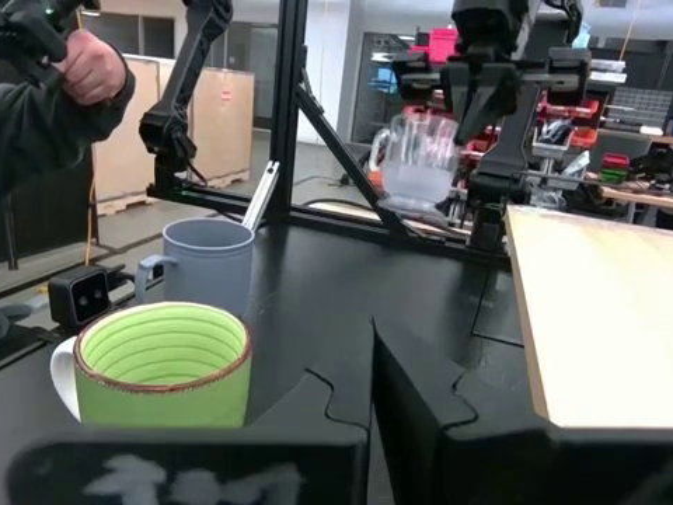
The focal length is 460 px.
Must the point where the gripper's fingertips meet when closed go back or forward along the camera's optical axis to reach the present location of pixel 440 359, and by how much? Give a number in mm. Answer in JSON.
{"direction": "back", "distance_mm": 29}

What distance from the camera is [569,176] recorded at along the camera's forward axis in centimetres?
172.7

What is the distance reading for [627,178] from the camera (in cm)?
207.8

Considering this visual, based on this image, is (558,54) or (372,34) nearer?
(558,54)

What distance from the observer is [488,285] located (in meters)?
0.67

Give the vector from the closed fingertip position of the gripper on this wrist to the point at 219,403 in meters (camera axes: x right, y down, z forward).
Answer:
(-0.069, 0.060, 0.126)

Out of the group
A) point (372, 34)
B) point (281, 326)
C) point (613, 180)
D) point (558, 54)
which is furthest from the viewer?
point (372, 34)

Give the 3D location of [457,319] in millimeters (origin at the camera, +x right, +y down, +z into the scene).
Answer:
(147, 81, 559)

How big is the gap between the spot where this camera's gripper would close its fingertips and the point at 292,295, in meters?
0.48

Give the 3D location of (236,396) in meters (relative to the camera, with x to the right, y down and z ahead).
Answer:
(-0.055, 0.078, 0.247)

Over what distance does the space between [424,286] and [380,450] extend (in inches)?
13.00

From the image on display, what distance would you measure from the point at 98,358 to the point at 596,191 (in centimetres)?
204.5

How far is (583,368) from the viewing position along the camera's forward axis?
8.08 inches

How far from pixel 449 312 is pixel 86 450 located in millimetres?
566

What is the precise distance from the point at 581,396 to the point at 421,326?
1.153 ft

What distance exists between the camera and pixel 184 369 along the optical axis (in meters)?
0.28

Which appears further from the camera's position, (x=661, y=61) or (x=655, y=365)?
(x=661, y=61)

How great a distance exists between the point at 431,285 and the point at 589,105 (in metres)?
1.43

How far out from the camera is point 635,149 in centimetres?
238.6

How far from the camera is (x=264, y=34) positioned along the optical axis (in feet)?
12.79

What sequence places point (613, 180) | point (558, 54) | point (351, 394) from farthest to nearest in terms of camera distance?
point (613, 180) → point (558, 54) → point (351, 394)

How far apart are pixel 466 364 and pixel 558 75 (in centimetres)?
28.5

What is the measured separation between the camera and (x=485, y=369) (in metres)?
0.46

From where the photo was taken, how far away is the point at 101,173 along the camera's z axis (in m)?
2.79

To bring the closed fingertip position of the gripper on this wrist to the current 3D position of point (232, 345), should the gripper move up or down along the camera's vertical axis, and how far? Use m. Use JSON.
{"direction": "down", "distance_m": 0.037}

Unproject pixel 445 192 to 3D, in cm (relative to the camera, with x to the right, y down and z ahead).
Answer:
(10.0, -5.5, 42.4)
